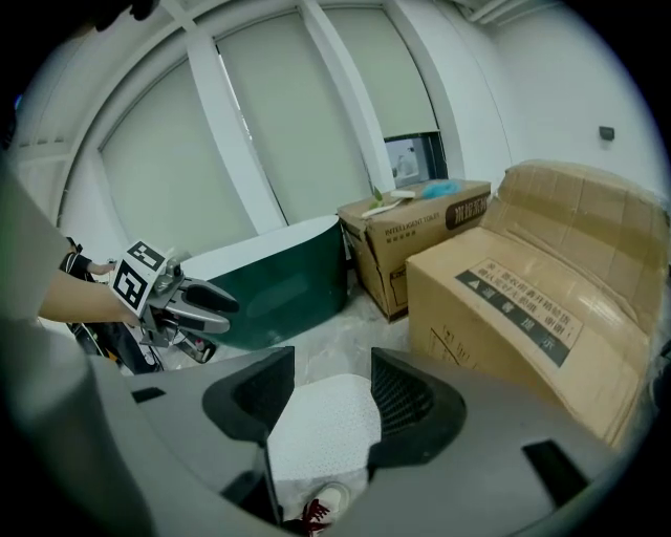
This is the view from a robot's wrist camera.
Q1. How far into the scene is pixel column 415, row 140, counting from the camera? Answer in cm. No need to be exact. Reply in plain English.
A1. From the lens, pixel column 415, row 140 is about 126 centimetres away.

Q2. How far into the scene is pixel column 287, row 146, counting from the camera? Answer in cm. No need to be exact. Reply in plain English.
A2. From the lens, pixel column 287, row 146 is about 99 centimetres away.

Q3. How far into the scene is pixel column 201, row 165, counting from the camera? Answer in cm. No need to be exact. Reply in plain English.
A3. From the lens, pixel column 201, row 165 is about 89 centimetres away.

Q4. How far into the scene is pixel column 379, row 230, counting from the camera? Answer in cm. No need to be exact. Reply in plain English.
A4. From the lens, pixel column 379, row 230 is about 50 centimetres away.

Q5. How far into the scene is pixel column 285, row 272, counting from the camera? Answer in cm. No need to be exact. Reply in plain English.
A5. From the lens, pixel column 285, row 272 is about 65 centimetres away.

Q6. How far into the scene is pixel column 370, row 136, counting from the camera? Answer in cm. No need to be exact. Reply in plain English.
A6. From the lens, pixel column 370, row 136 is about 89 centimetres away.

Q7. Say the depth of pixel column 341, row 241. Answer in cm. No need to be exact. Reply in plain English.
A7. From the viewpoint of this photo, pixel column 341, row 241 is 80 centimetres away.

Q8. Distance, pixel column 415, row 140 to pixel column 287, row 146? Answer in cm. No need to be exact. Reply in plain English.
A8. The distance of pixel column 415, row 140 from pixel column 287, row 146 is about 130 centimetres.

